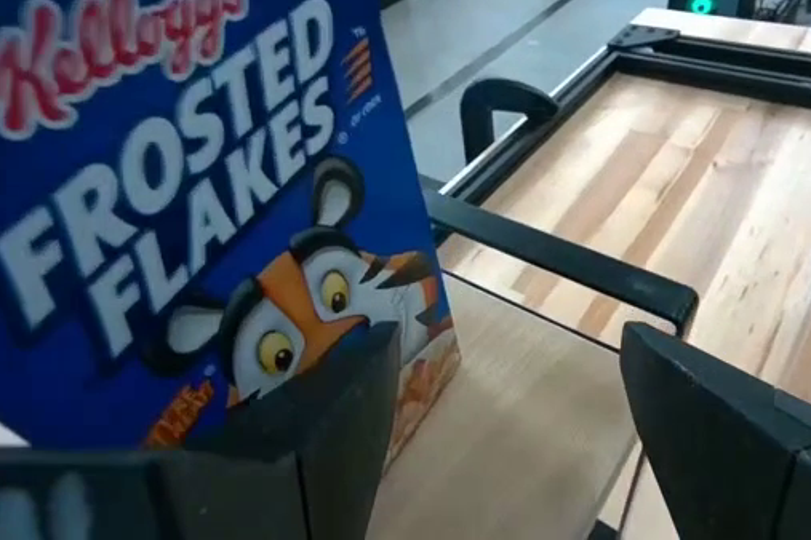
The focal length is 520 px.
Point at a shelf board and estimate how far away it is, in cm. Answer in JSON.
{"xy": [514, 363], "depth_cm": 14.6}
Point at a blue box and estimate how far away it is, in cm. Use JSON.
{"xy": [195, 205], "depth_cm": 6.5}
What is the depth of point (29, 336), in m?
0.053
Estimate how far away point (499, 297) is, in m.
0.165
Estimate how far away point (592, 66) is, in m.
0.550
